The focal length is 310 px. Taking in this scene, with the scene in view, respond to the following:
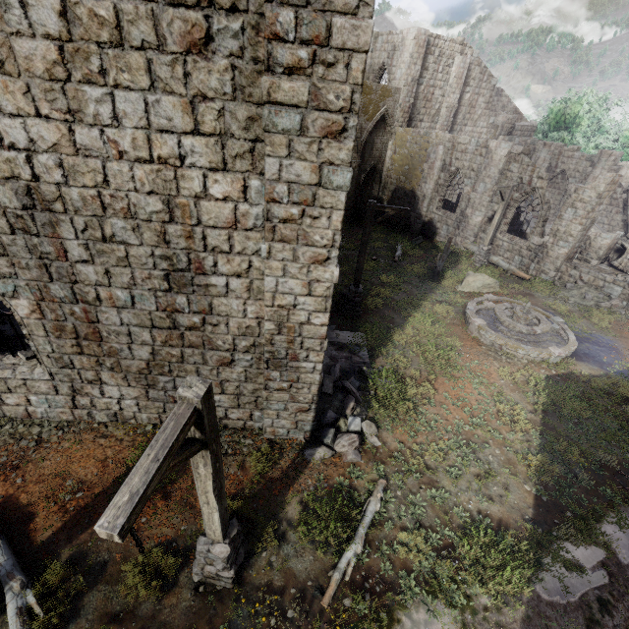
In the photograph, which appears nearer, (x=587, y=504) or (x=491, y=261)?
(x=587, y=504)

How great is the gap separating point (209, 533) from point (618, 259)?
85.7 feet

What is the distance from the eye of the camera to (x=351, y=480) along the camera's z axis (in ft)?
24.8

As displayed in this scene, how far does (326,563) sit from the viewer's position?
616 centimetres

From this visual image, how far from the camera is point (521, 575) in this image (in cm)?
616

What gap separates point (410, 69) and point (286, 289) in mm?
25734

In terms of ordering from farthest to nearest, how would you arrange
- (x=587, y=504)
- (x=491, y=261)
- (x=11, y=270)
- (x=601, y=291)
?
1. (x=491, y=261)
2. (x=601, y=291)
3. (x=587, y=504)
4. (x=11, y=270)

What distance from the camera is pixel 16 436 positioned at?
8.02 m

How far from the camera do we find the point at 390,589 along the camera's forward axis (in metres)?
5.90

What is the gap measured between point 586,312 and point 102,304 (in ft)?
63.5

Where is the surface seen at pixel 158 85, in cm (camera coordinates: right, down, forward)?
(-220, -322, 444)

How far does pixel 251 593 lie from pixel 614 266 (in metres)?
26.5

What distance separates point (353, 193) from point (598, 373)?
66.6 ft

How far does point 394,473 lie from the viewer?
776cm

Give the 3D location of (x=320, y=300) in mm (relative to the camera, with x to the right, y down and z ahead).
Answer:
(123, -274, 6055)

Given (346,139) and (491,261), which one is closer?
(346,139)

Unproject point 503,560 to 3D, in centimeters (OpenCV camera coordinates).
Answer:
(370, 482, 616)

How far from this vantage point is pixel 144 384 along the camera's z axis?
7.78 m

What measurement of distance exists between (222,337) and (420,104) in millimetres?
27642

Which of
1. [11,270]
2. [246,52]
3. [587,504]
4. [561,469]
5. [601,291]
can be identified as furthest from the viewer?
[601,291]

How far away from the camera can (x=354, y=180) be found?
25.4m

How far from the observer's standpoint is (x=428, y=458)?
8148mm

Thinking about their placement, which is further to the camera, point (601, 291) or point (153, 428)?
point (601, 291)
